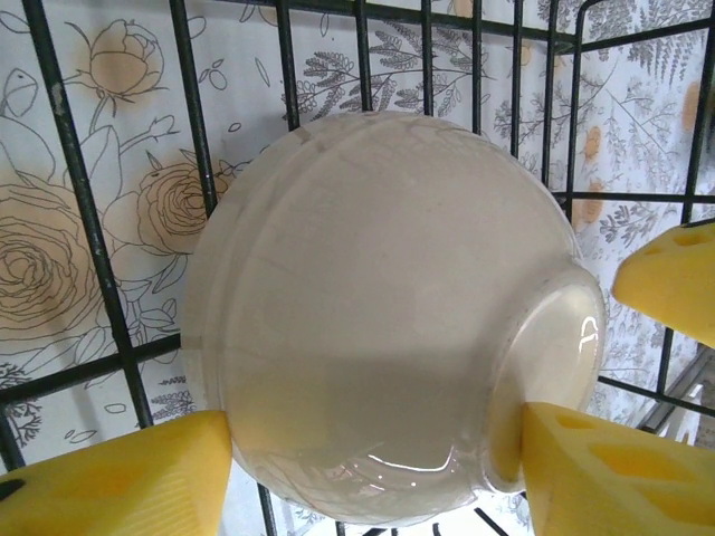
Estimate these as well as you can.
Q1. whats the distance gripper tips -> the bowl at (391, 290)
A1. 3.3 cm.

